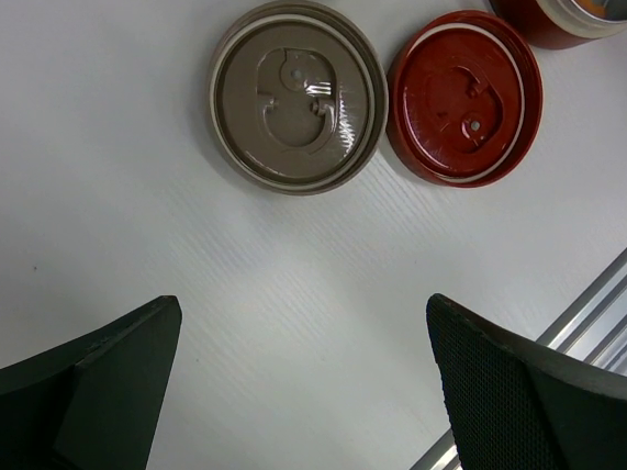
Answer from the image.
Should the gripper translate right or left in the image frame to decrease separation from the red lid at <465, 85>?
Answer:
right
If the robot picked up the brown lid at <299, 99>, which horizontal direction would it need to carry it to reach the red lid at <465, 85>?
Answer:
right
